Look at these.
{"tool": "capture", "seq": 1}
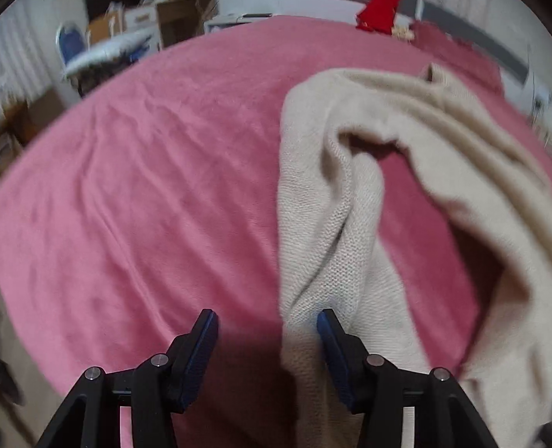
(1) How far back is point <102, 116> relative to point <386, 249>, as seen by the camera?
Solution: 11.7 cm
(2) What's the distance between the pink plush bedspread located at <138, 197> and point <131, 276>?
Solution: 6.7 cm
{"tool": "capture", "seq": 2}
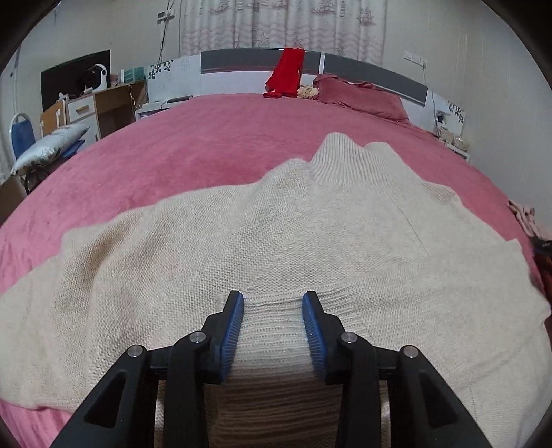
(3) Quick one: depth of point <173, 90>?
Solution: 142.5 cm
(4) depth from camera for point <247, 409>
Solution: 7.6 cm
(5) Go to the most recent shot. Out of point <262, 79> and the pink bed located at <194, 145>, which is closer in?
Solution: the pink bed located at <194, 145>
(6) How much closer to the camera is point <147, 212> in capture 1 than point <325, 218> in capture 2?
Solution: 2.9 cm
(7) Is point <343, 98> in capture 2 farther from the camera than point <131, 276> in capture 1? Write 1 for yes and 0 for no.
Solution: 1
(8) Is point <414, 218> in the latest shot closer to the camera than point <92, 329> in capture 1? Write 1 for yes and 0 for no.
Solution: 0
